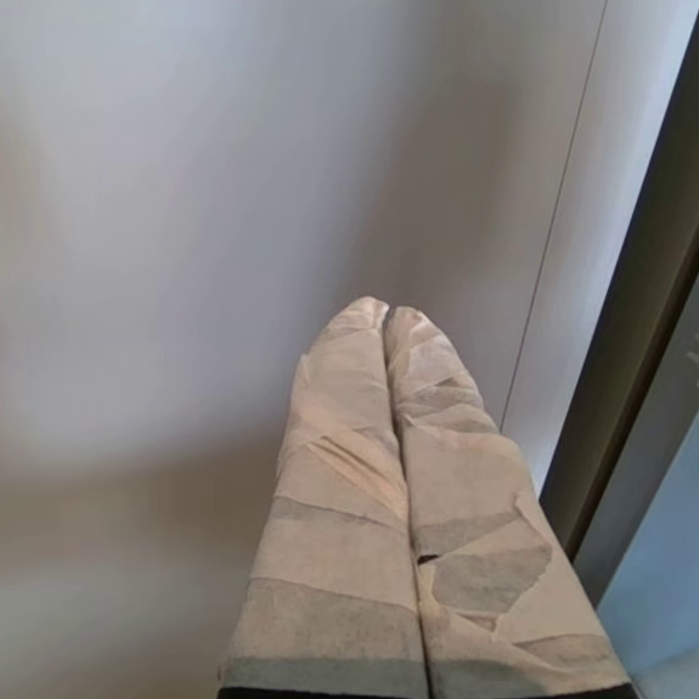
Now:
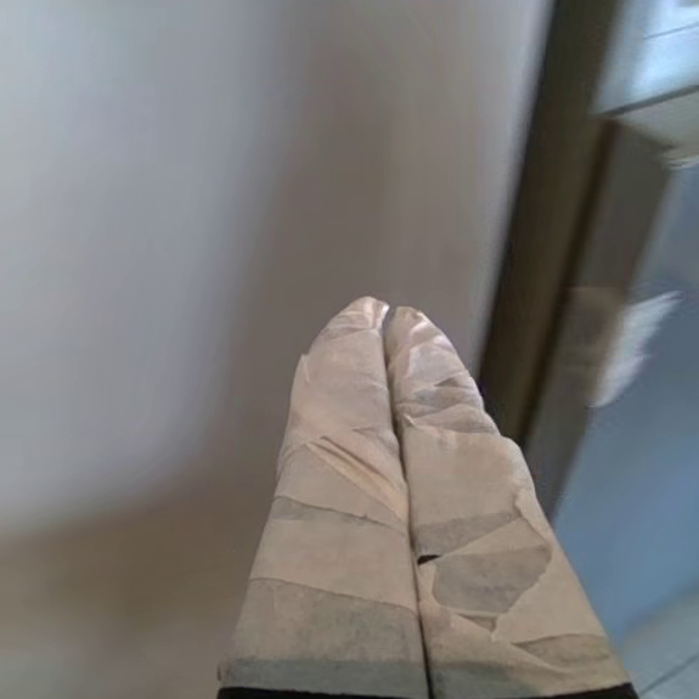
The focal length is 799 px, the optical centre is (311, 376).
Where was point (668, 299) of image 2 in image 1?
out of view
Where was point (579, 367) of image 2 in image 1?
[696, 353]
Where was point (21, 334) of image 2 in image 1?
[186, 250]
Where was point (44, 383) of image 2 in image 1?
[198, 299]
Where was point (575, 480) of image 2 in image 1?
[672, 473]
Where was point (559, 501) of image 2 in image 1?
[654, 495]
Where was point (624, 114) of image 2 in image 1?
out of view
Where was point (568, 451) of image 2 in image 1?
[677, 439]
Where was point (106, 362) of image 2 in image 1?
[253, 288]
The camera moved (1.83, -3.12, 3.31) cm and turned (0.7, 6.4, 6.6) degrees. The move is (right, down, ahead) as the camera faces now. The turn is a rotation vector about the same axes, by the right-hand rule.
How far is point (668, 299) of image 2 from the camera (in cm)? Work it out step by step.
In image 1: out of view, so can't triangulate
Depth by eye ≈ 52.0 cm
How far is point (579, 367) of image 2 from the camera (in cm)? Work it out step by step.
In image 1: (696, 353)
Lens distortion: small
Corrected for the turn = (696, 353) rotated by (-0.7, -6.4, -6.6) degrees = (587, 326)
Parallax in y = 326 - 367 = -41 px
Pixels from centre = 326 - 376 = -50 px
Depth = (focal length * move down - pixels from centre * move ahead) / parallax = (799 * (-3.12) - (-50) * 3.31) / (-41) = (-2492.88 - (-165.5)) / (-41) = -2327.38 / (-41) = 56.8 cm
